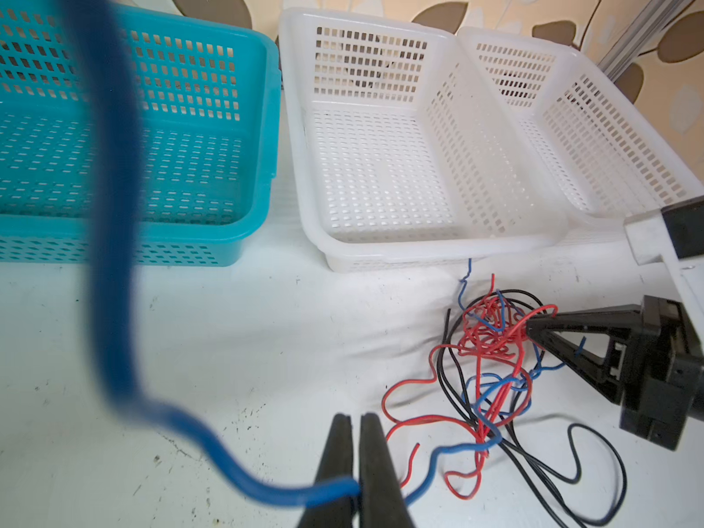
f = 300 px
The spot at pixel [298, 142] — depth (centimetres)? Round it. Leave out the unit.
26
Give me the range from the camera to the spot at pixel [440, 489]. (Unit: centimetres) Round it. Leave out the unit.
25
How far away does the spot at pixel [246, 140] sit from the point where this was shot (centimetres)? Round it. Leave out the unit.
39
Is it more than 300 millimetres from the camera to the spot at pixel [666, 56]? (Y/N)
Y
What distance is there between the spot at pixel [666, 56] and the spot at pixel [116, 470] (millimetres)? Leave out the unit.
974
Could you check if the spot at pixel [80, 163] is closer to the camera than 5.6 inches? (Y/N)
N
